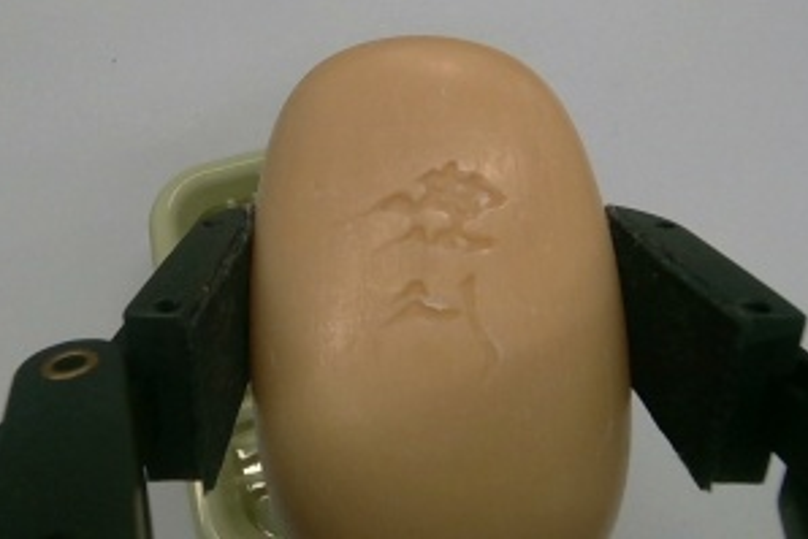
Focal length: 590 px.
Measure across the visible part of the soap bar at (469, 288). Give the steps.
Actual size ≈ 5.2 cm
Edge pixels: (253, 288), (616, 288)
Size in pixels = 616 - 253 = 363 px
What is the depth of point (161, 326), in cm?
6.6
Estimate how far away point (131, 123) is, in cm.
23.7
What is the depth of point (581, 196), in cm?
8.7
